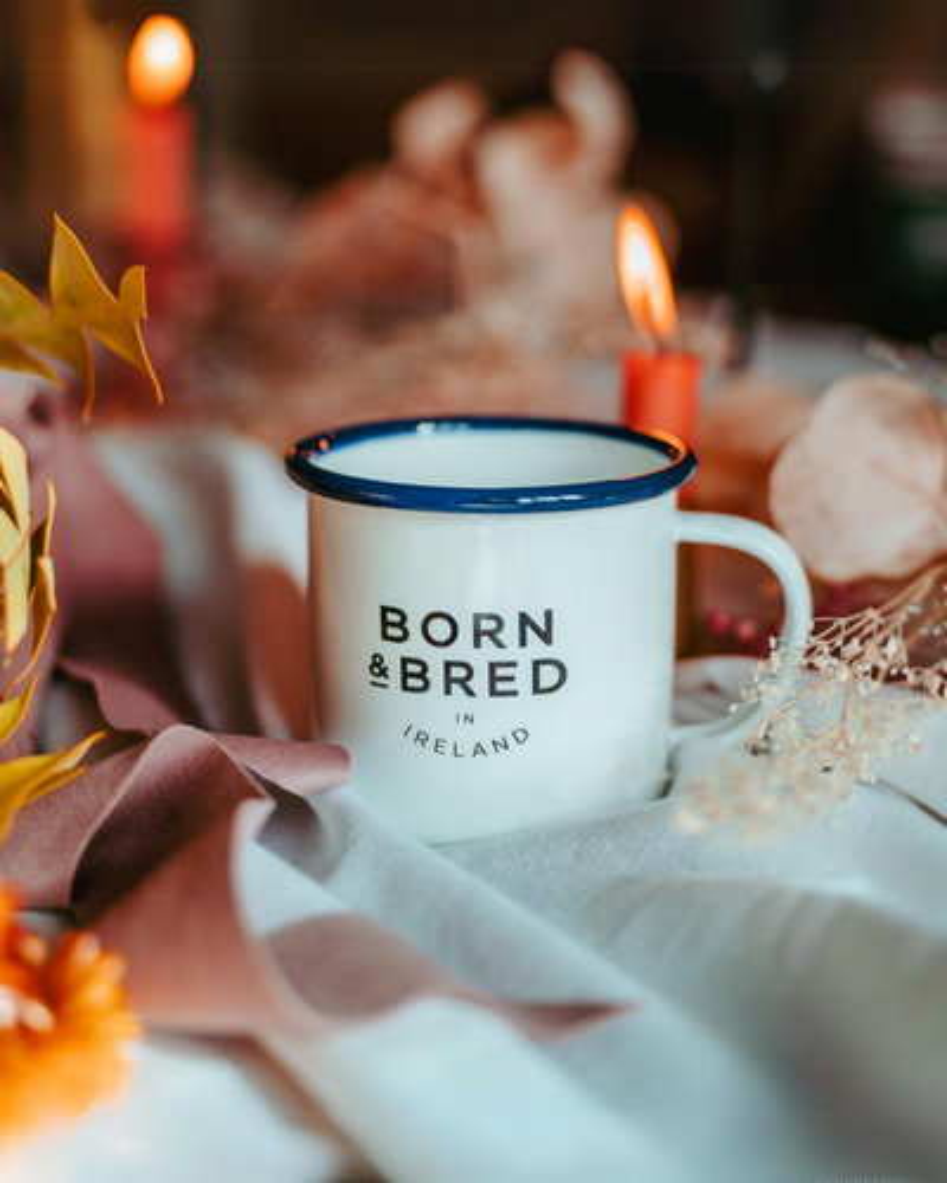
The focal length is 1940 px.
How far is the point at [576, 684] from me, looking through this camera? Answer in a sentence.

Looking through the camera, the point at [576, 684] is about 41.5 centimeters away.

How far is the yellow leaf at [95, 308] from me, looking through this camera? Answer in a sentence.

Looking through the camera, the yellow leaf at [95, 308] is about 39.8 centimeters away.

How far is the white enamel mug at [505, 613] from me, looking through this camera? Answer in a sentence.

Looking through the camera, the white enamel mug at [505, 613] is about 40.8 centimeters away.

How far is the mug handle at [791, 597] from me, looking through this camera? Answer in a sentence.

Looking through the camera, the mug handle at [791, 597] is about 43.3 centimeters away.

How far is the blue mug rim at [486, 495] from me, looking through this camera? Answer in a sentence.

Looking through the camera, the blue mug rim at [486, 495] is about 39.9 centimeters away.

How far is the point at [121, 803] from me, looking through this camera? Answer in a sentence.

Looking through the camera, the point at [121, 803] is about 40.3 centimeters away.

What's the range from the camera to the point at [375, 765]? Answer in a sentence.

The point at [375, 765] lies at roughly 42.5 centimeters from the camera.

